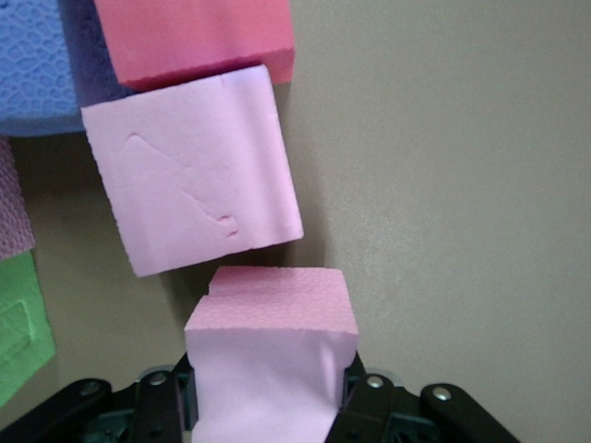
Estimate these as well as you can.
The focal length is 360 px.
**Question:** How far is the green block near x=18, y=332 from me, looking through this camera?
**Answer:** roughly 6.6 in

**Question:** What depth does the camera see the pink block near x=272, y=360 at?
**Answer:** roughly 4.8 in

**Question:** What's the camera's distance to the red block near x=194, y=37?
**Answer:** roughly 4.4 in

